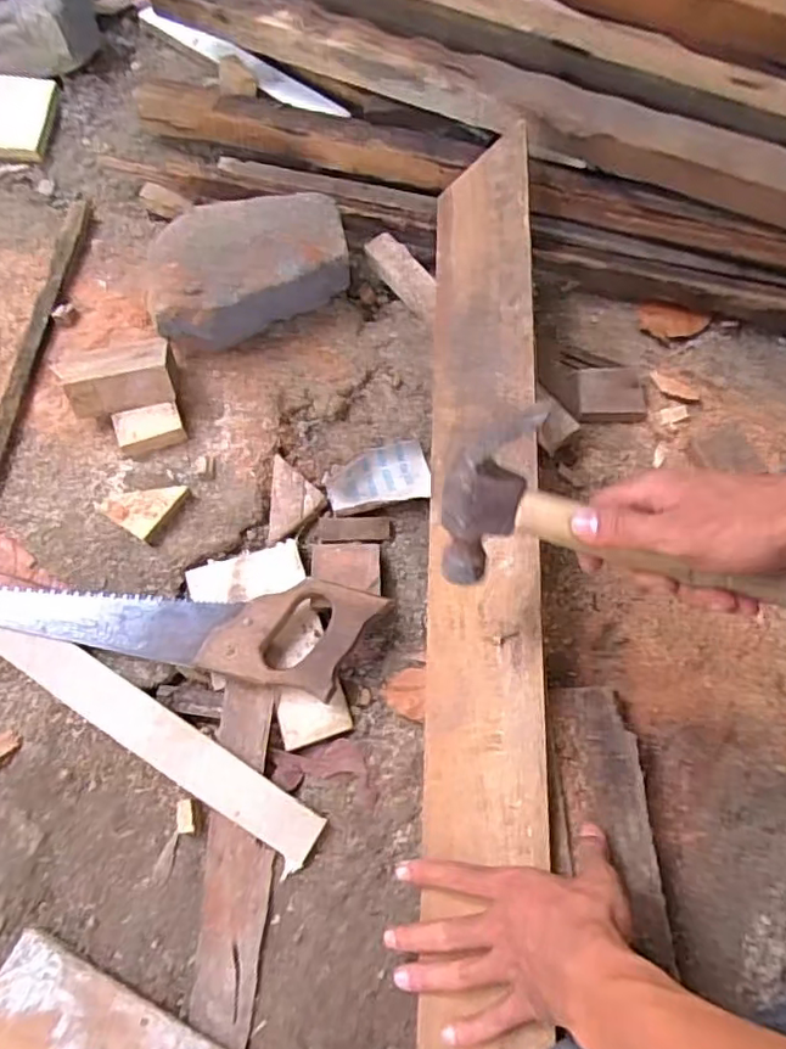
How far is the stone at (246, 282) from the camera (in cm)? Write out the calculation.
Endpoints: (144, 272), (349, 272)
Real size ≈ 20.7 cm
Apparent size = 349 - 144 = 205 px
Focal length ≈ 700 px
Distance = focal length · real size / apparent size = 700 · 20.7 / 205 = 70.7 cm
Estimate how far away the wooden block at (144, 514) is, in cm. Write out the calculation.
Endpoints: (99, 505), (182, 505)
Real size ≈ 7.6 cm
Apparent size = 182 - 99 = 83 px
Distance = focal length · real size / apparent size = 700 · 7.6 / 83 = 64.1 cm
